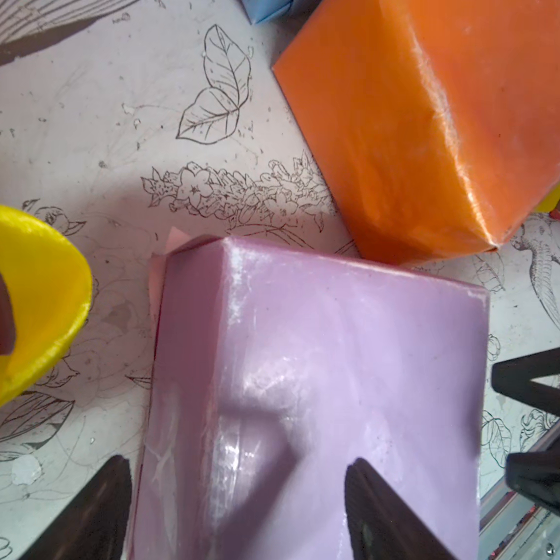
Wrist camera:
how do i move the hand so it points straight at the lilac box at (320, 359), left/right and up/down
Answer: 2.6 cm right, 1.9 cm up
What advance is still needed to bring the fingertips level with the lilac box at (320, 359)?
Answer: 2.5 cm
